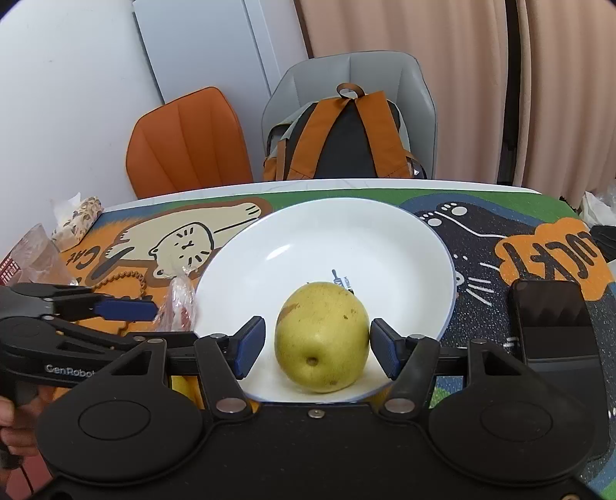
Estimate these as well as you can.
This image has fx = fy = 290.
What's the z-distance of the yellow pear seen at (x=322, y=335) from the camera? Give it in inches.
5.8 in

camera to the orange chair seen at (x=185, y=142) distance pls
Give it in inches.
37.4 in

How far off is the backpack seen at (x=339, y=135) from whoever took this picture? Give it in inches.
23.6 in

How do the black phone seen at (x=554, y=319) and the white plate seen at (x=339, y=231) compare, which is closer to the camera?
the black phone

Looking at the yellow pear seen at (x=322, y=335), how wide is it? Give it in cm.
5.9 cm

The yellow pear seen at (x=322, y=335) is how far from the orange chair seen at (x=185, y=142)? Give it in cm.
105.4 cm

